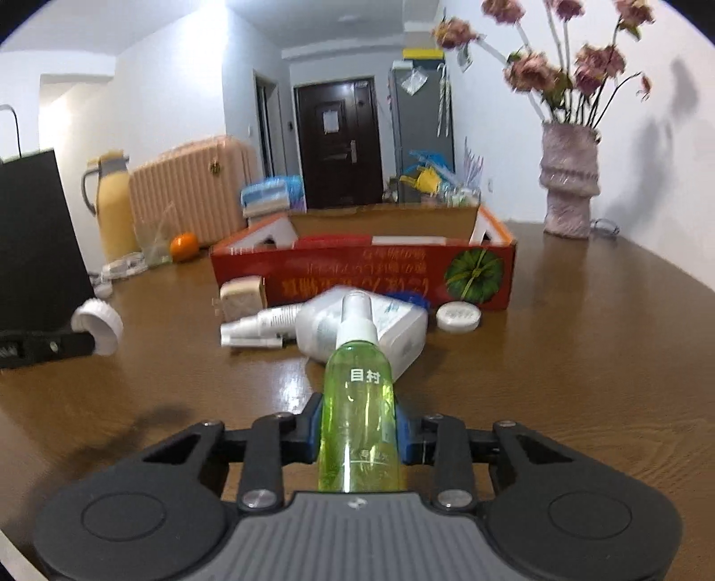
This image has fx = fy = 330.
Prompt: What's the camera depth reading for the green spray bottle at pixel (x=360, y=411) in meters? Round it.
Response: 0.12

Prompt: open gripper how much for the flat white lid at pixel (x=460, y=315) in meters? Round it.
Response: 0.04

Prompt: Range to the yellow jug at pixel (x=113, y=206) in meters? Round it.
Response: 0.63

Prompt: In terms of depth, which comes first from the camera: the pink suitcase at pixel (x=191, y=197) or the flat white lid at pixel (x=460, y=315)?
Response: flat white lid

